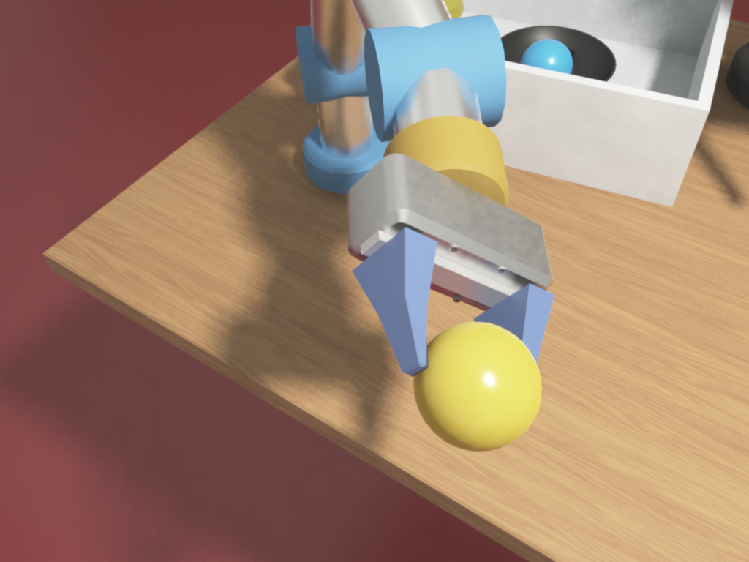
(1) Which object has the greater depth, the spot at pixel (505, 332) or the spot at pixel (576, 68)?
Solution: the spot at pixel (576, 68)
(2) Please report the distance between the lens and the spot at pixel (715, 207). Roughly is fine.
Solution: about 76 cm
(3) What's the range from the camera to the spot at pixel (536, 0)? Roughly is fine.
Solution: about 97 cm
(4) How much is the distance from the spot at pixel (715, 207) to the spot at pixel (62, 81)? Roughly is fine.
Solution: about 233 cm
